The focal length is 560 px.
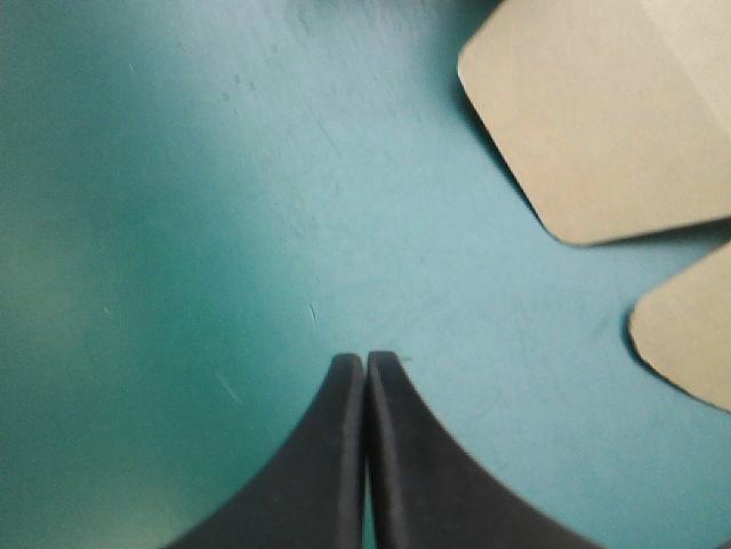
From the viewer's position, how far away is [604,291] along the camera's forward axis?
0.291 metres

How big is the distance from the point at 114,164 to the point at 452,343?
0.686ft

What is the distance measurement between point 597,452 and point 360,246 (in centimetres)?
15.0

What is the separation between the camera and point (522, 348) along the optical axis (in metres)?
0.282

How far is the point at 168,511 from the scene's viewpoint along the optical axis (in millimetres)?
257

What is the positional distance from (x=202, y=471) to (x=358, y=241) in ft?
0.439

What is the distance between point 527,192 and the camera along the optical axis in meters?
0.304

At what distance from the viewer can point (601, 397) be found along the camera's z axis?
273 mm

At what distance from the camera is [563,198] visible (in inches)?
11.12

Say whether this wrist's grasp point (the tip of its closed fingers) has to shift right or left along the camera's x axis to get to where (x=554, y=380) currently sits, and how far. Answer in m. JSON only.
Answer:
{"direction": "right", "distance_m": 0.093}

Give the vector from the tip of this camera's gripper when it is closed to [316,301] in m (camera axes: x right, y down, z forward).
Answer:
(-0.024, -0.003, 0.170)

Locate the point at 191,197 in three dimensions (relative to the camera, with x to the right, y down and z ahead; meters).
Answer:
(-0.093, -0.027, 0.310)

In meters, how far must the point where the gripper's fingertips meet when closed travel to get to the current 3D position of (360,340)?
0.164

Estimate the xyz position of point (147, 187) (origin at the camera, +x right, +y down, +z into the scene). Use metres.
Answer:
(-0.117, -0.033, 0.313)

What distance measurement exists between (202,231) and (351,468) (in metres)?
0.246

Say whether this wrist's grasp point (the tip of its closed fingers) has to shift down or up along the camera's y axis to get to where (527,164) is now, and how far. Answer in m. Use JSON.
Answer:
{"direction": "up", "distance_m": 0.074}

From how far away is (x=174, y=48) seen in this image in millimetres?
341

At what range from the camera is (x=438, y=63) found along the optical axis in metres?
0.336

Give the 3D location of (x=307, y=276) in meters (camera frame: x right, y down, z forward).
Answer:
(-0.028, 0.016, 0.295)

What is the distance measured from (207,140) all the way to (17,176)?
10.5 cm

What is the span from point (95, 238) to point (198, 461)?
0.424 feet

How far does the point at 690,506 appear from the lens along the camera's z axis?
0.255 m
